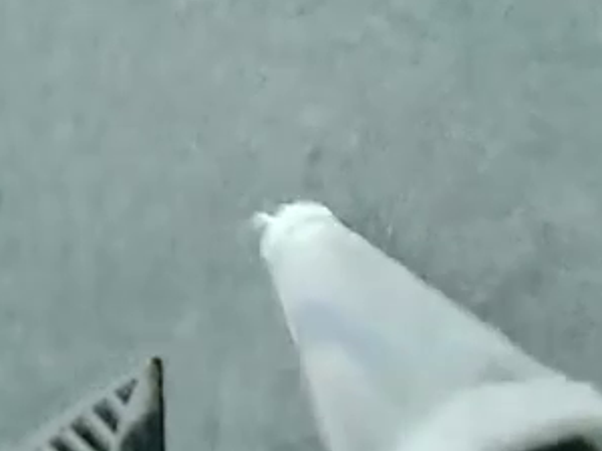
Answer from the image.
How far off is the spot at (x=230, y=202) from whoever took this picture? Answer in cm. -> 36.0cm.
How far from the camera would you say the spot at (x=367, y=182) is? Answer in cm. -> 36.8cm.
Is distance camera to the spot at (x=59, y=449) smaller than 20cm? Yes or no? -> Yes.
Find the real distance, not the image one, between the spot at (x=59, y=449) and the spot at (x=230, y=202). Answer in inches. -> 10.1in.
